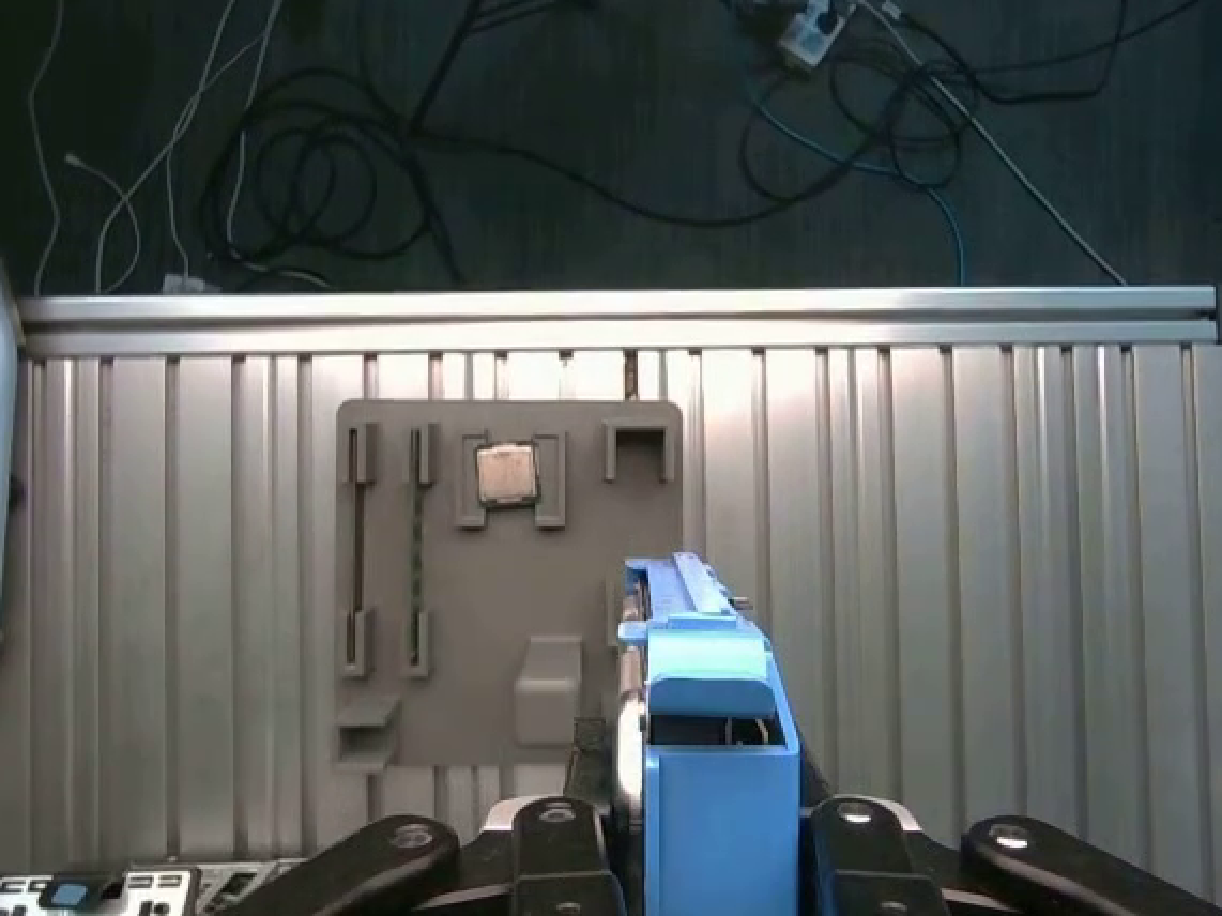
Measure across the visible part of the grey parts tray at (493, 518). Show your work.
Real span ~ 21.5 cm
Edge pixels: (507, 761), (510, 402)
Apparent span = sqrt((510 - 507)**2 + (761 - 402)**2) = 359 px
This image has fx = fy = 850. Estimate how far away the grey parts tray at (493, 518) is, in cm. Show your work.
Distance = focal length * real span / apparent span = 850 * 21.5 / 359 = 50.9 cm
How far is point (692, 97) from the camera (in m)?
1.394
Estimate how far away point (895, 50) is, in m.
1.415
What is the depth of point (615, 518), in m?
0.511
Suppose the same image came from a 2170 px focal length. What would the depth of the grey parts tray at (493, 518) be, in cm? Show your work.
Distance = focal length * real span / apparent span = 2170 * 21.5 / 359 = 130.0 cm
